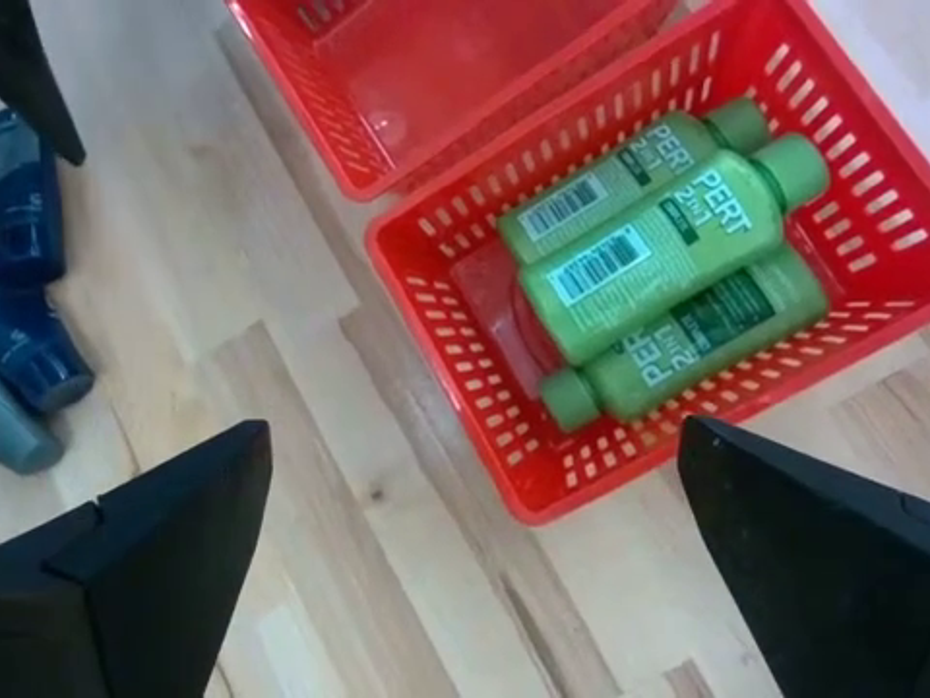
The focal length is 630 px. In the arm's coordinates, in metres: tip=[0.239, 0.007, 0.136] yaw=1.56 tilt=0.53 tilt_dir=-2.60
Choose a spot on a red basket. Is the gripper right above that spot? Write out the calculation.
Red basket: pixel (899, 194)
Going straight down, the gripper lands at: (560, 428)
Offset right in the picture ≈ 0.101 m
Offset up in the picture ≈ 0.071 m
Picture right, in the arm's axes = (cos(yaw), sin(yaw)) = (cos(1.56), sin(1.56)) = (0.011, 1.000)
Picture up, in the arm's axes = (-sin(yaw), cos(yaw)) = (-1.000, 0.011)
Move = offset right * picture right + offset up * picture up = 0.101 * (0.011, 1.000) + 0.071 * (-1.000, 0.011) = (-0.070, 0.102) m
New position = tip + move = (0.239, 0.007) + (-0.070, 0.102) = (0.169, 0.109) m
Length of the move = sqrt((-0.070)^2 + 0.102^2) = 0.124 m
Lined up (within 0.02 m)? 0.124 >= 0.02, so no
